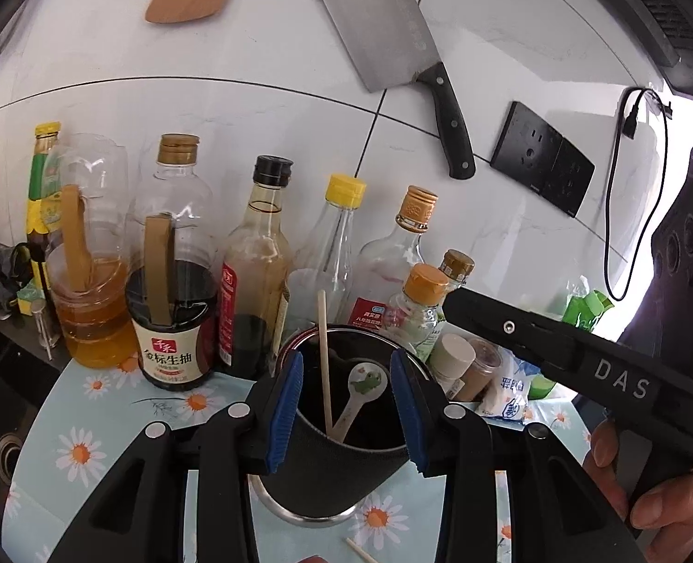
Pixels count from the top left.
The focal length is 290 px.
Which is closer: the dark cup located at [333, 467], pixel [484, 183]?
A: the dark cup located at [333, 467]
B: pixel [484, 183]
A
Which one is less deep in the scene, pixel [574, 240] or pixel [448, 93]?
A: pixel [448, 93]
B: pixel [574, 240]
A
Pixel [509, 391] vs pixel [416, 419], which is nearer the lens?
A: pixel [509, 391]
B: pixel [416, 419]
B
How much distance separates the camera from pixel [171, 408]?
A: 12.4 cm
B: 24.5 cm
B
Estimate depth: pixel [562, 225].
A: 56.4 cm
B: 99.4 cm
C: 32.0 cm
C
